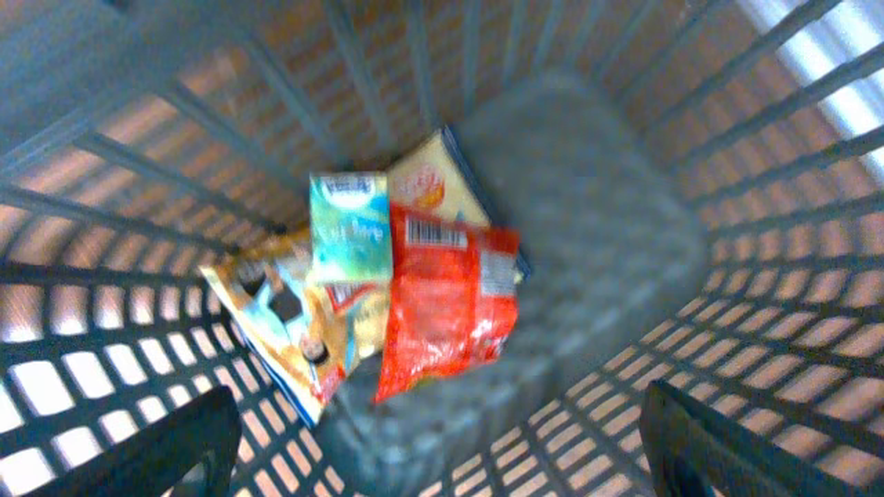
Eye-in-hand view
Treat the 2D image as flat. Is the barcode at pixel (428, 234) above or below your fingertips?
Above
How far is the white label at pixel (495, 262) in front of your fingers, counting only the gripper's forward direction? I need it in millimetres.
215 mm
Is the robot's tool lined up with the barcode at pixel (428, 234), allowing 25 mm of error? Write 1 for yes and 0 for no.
0
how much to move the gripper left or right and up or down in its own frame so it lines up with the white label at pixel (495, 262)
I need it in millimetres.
Right 37 mm, down 79 mm
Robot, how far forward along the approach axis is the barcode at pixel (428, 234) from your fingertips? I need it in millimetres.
214 mm
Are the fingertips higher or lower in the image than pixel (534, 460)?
Higher
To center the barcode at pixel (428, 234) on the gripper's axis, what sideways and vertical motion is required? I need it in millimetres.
Left 10 mm, down 55 mm
